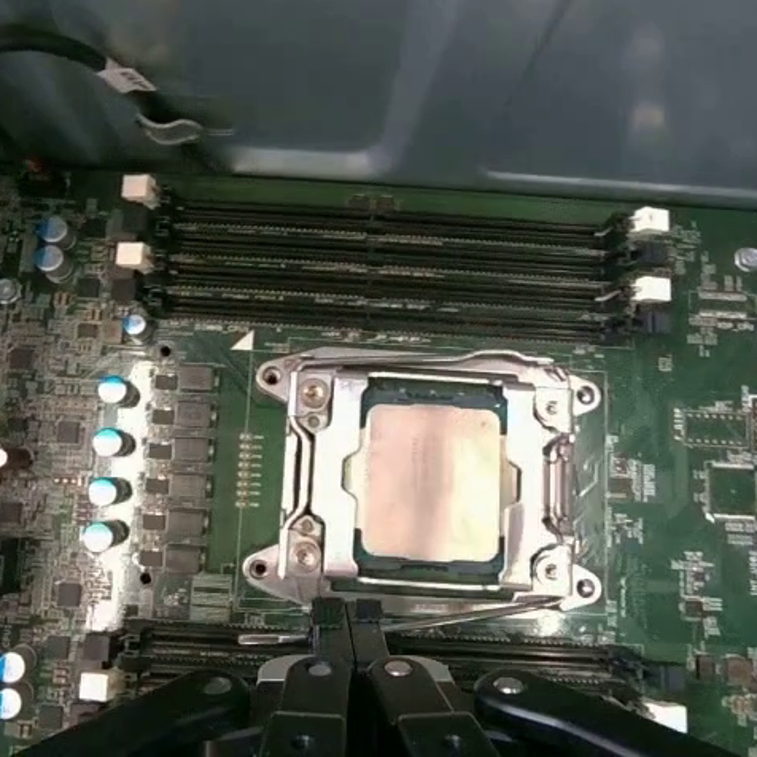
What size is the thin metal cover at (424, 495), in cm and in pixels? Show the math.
Actual span ≈ 4.3 cm
Edges: (422, 560), (428, 404)
Apparent span = sqrt((428 - 422)^2 + (560 - 404)^2) = 156 px
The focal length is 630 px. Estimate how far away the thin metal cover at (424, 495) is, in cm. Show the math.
Distance = focal length * actual span / apparent span = 630 * 4.3 / 156 = 17.4 cm
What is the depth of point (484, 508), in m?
0.18
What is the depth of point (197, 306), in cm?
18.9
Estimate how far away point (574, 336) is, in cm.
18.9
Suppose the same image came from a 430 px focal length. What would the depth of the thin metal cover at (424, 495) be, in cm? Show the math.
Distance = focal length * actual span / apparent span = 430 * 4.3 / 156 = 11.9 cm
